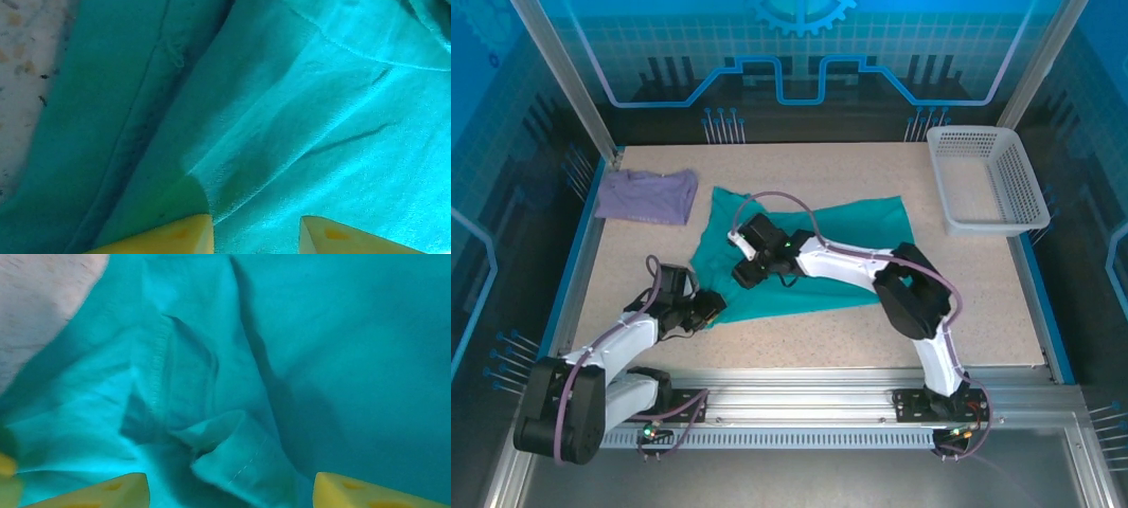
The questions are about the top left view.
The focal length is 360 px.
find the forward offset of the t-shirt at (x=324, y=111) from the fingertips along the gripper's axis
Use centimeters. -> 1.9 centimeters
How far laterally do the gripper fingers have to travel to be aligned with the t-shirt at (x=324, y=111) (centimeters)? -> right: 1.9 centimeters
